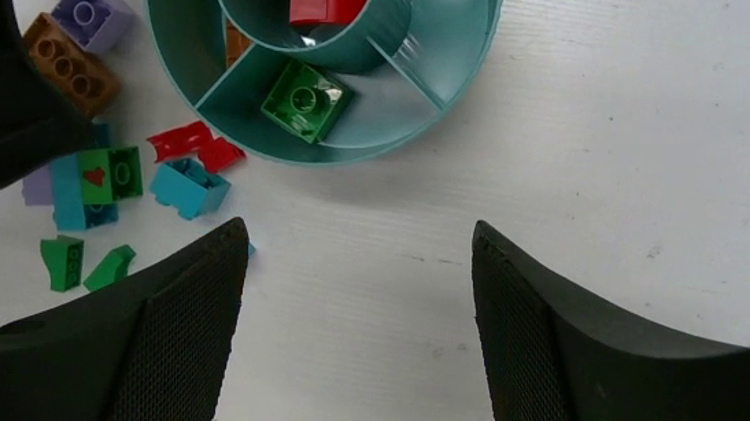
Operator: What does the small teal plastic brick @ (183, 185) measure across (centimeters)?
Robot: Close to 4 cm.
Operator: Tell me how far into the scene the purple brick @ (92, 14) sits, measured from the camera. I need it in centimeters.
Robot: I'd estimate 32 cm.
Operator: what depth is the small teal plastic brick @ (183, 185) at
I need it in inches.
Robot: About 12 in from the camera.
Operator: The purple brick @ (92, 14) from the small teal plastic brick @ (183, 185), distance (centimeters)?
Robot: My estimate is 12 cm.
